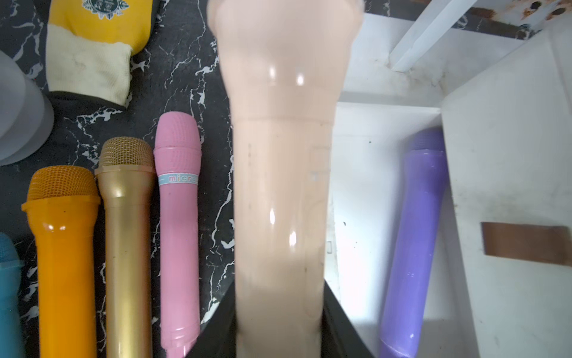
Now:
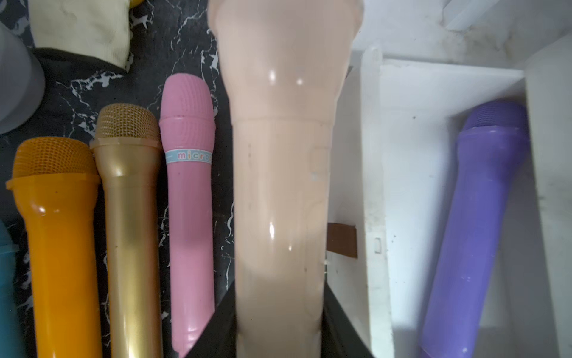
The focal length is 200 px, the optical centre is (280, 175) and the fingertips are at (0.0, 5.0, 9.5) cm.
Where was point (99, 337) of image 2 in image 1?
[94, 342]
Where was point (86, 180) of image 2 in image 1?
[89, 201]
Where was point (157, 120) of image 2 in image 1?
[151, 150]
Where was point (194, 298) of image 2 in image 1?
[182, 302]
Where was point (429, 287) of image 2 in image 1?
[388, 287]
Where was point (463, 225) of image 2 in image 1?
[406, 230]
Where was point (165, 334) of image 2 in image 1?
[155, 338]
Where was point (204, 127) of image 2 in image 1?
[191, 154]
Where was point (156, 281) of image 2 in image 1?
[148, 289]
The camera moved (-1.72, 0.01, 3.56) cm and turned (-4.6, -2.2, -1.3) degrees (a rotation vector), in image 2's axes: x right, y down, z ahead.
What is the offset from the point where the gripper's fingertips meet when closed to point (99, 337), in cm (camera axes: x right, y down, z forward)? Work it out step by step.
In image 1: (94, 342)
Lens distortion: small
Without the rotation = (94, 342) rotated by (4.6, 2.2, 1.3) degrees = (115, 308)
Shift in y = 308 − 337 = -29 px
Pixels from centre = 308 − 175 = 133 px
Depth = (focal length × move down − pixels from centre × move ahead) / shift = (200 × 0.01 − 133 × 3.56) / (-29) = (2 − 473.48) / (-29) = -471.48 / (-29) = 16.3 cm
Right of the camera ≈ -14.8 cm
Down from the camera ≈ 12.4 cm
Offset = (right, down, depth) − fingertips = (-14.8, 12.4, 16.3) − (0.0, 5.0, 9.5) = (-14.8, 7.4, 6.8) cm
Would the fingertips close on that exact spot? no
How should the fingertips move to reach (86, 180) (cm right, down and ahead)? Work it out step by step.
In image 1: (89, 201)
Lens distortion: small
Without the rotation = (89, 201) rotated by (4.6, 2.2, 1.3) degrees = (104, 180)
Shift in x = 104 − 86 = 18 px
Pixels from centre = 104 − 280 = -176 px
Depth = (focal length × move right − pixels from centre × move ahead) / shift = (200 × (-1.72) − (-176) × 3.56) / 18 = (-344 − (-626.56)) / 18 = 282.56 / 18 = 15.7 cm
Right of the camera = (x − centre x) × depth / focal length = (86 − 280) × 15.7 / 200 = -15.2 cm
Down from the camera = (y − centre y) × depth / focal length = (180 − 175) × 15.7 / 200 = 0.4 cm
Offset = (right, down, depth) − fingertips = (-15.2, 0.4, 15.7) − (0.0, 5.0, 9.5) = (-15.2, -4.6, 6.2) cm
Would the fingertips close on that exact spot? no
